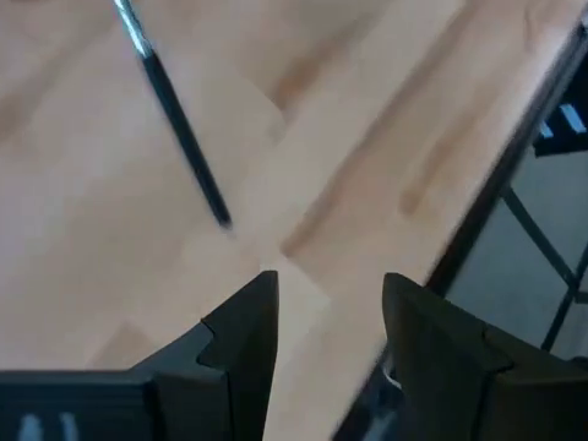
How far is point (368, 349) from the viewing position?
0.233m

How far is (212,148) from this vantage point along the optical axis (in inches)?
7.52

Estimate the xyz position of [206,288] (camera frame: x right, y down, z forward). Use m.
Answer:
(-0.042, 0.033, 0.191)

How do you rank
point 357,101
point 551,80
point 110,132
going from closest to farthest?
1. point 110,132
2. point 357,101
3. point 551,80

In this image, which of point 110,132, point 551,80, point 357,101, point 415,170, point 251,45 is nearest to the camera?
point 110,132

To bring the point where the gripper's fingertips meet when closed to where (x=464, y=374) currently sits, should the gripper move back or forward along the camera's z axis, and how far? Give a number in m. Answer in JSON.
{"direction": "back", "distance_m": 0.045}

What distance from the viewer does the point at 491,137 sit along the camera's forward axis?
274 mm

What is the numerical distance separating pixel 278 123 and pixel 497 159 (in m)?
0.168

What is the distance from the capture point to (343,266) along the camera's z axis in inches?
8.84

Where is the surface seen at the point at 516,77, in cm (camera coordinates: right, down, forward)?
(16.1, -10.4, 28.3)

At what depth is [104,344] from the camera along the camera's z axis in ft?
0.566

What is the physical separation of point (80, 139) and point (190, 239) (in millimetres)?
63

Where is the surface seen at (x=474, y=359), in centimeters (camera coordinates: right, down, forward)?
(2.9, 2.2, 6.2)

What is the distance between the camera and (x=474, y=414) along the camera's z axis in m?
0.062

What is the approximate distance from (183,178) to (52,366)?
0.316 ft

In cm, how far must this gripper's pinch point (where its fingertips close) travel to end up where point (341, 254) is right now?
11.5

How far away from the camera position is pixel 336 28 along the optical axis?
219 mm

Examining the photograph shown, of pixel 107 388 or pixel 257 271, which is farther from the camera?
pixel 257 271

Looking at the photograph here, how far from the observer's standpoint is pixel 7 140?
0.512 ft

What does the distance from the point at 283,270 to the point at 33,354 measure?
0.115 m

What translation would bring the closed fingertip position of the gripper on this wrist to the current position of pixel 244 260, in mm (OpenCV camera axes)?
(-37, 0, 90)

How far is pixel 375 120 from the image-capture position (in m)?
0.231

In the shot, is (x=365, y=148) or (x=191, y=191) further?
(x=365, y=148)

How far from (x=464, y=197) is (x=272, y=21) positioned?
164 millimetres

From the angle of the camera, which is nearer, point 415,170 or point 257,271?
point 257,271

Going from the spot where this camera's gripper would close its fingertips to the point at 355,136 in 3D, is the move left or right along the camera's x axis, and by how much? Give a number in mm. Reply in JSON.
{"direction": "right", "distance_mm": 23}

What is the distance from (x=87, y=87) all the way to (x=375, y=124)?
14.9cm
